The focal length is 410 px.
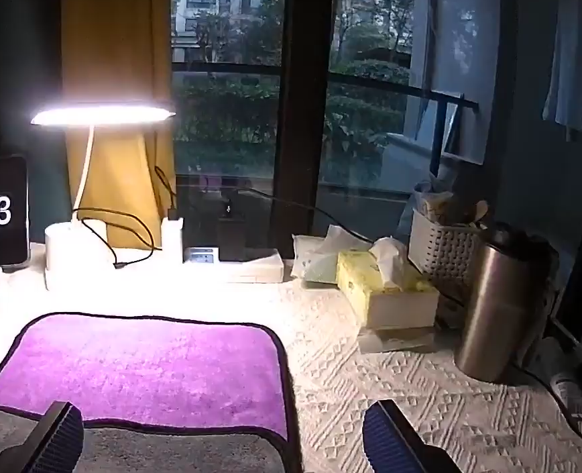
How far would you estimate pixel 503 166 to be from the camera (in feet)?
6.985

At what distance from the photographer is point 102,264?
563mm

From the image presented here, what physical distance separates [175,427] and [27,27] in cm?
57.5

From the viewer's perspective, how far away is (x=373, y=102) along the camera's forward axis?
8.063 feet

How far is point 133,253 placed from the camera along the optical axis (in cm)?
62.3

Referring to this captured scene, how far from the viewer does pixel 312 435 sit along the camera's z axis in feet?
1.084

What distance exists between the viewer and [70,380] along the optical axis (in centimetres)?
34.2

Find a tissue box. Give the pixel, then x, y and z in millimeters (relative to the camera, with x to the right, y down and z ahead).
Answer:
[383, 288], at (104, 56, 453)

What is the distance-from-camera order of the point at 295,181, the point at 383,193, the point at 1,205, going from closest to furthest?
the point at 1,205
the point at 295,181
the point at 383,193

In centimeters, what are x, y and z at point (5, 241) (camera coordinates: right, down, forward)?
(-42.7, -0.5, 52.1)

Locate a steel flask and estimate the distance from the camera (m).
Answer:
(497, 308), 0.394 m

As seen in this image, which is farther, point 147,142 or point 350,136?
point 350,136

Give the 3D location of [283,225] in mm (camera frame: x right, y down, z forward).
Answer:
(-14, -19, 752)

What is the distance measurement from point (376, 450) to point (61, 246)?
1.776ft

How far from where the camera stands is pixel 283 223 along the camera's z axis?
75.2 cm

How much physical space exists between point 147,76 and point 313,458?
1.681 feet

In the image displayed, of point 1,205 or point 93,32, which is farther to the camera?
point 1,205

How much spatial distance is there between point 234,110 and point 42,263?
0.439 metres

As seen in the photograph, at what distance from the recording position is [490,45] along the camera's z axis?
1.997 metres

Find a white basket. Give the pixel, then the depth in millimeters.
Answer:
(443, 248), 575 millimeters
